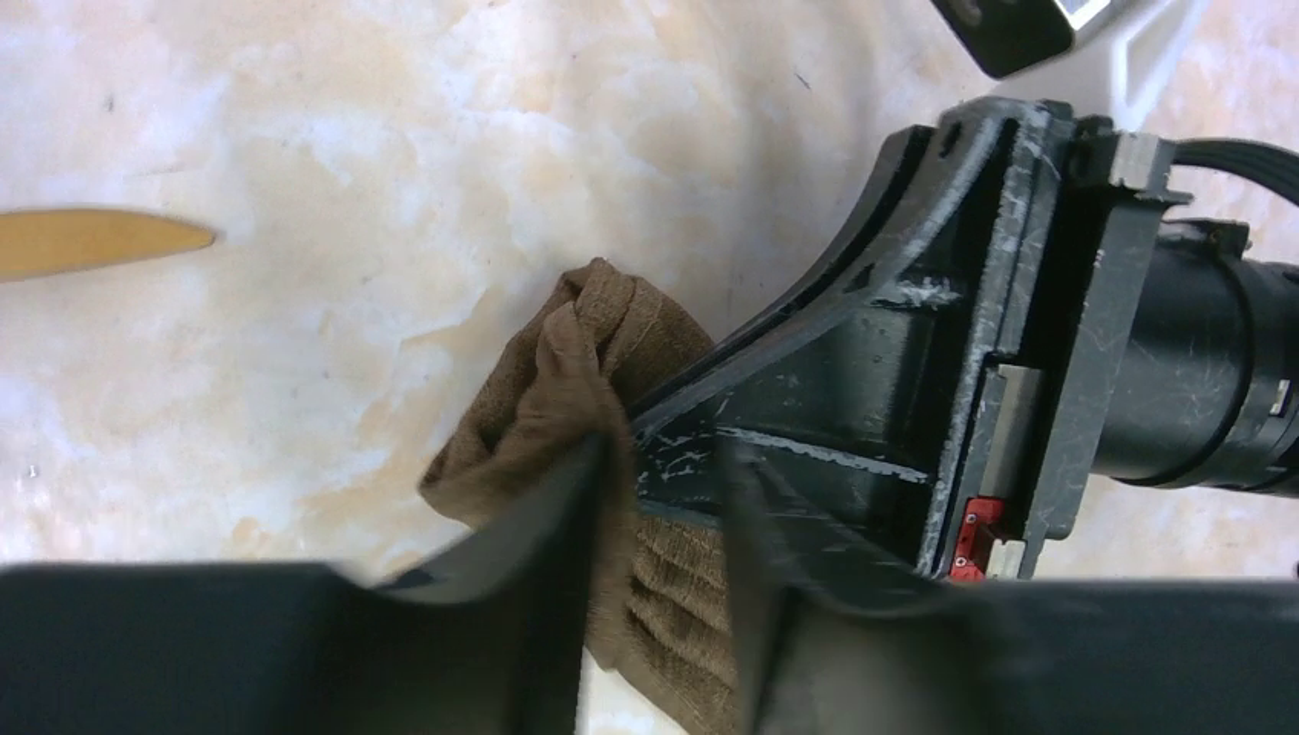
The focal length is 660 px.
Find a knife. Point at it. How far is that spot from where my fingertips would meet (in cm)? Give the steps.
Where the fingertips would meet: pixel (660, 453), depth: about 14.9 cm
Knife: pixel (55, 241), depth: about 13.8 cm
Forward = object depth - fingertip depth = 13.8 - 14.9 = -1.1 cm
Right of the fingertips: about -12.8 cm
Down from the fingertips: about -4.6 cm
Straight-line distance = sqrt(forward^2 + right^2 + down^2) = sqrt((-1.1)^2 + (-12.8)^2 + (-4.6)^2) = 13.6 cm
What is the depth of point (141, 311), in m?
0.146
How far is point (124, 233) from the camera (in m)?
0.143
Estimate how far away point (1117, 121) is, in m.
0.142
